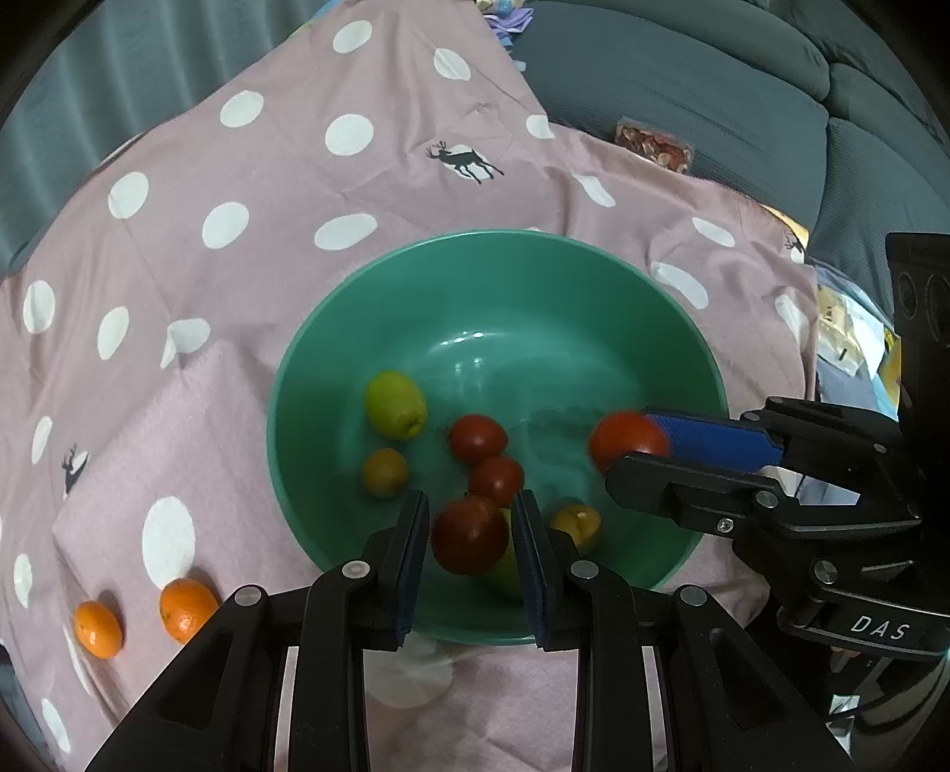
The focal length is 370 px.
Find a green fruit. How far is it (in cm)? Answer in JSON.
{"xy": [397, 414], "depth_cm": 19.6}
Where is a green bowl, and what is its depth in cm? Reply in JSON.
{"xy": [532, 331], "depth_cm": 23.8}
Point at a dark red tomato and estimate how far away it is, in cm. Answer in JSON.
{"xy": [621, 432], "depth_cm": 10.9}
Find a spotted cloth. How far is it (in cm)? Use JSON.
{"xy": [275, 154], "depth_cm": 35.3}
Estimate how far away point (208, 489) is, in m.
0.198
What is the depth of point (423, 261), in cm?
20.2
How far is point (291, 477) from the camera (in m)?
0.136
